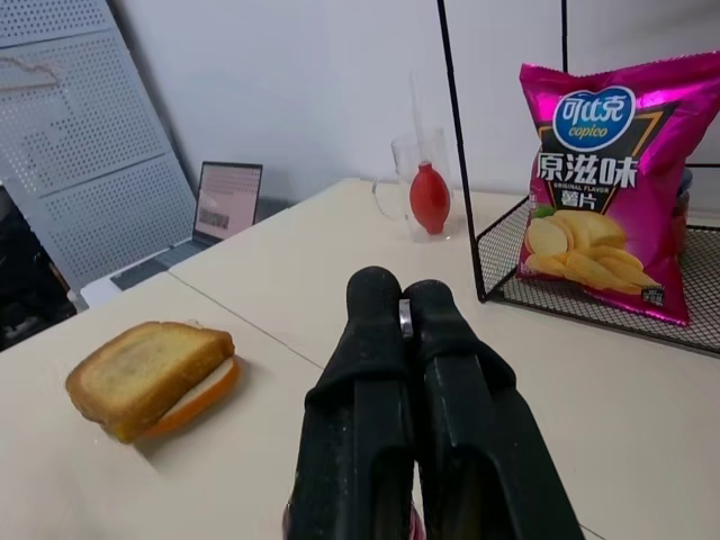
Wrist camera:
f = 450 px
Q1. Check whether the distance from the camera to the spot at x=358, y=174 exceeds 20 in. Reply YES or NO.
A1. YES

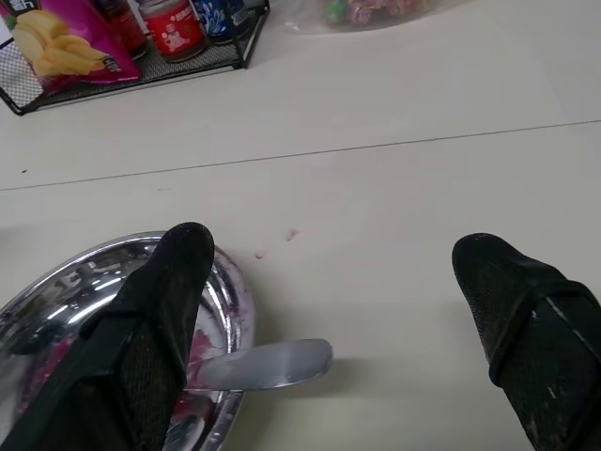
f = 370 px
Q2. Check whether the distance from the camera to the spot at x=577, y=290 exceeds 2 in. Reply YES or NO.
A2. YES

